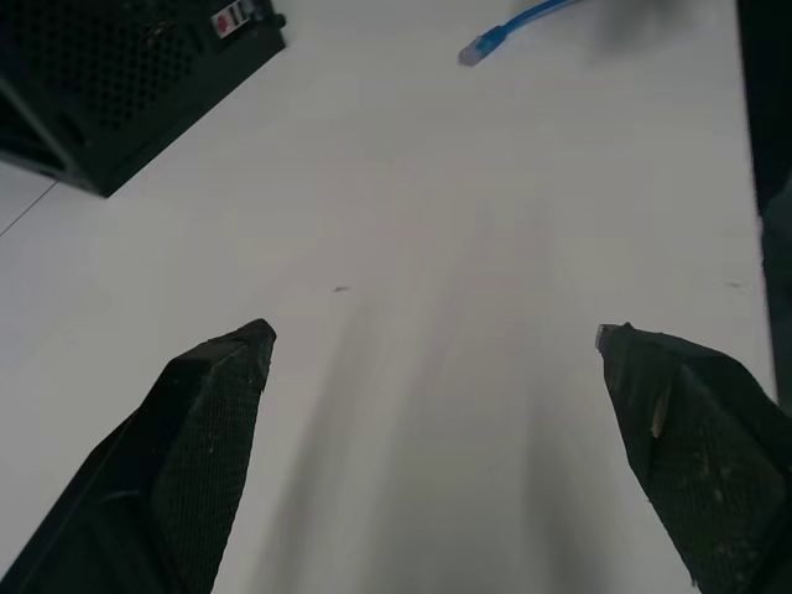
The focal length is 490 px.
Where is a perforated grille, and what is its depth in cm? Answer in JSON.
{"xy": [108, 55], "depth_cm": 25.6}
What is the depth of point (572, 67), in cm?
29.0
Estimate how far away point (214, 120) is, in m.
0.312
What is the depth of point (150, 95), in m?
0.283
